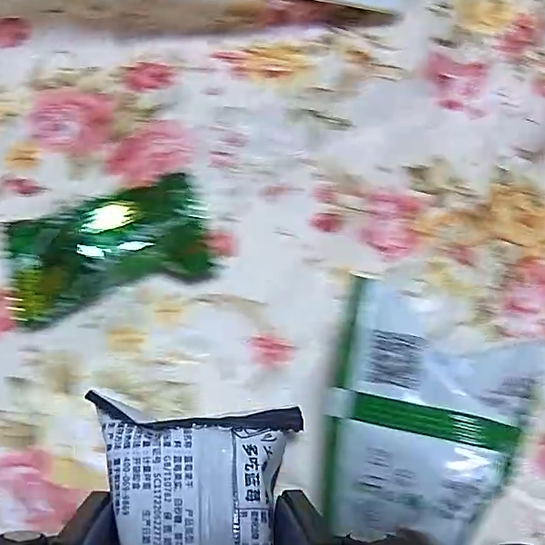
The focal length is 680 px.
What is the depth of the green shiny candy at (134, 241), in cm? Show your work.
Real span ≈ 5.7 cm
Edge pixels: (8, 279), (206, 221)
Span in the image = √((206 - 8)² + (279 - 221)²) = 206 px
Distance = focal length × real span / span in the image = 680 × 5.7 / 206 = 18.8 cm
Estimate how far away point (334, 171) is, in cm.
20.0
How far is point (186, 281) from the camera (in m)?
0.187
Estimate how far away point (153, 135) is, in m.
0.202
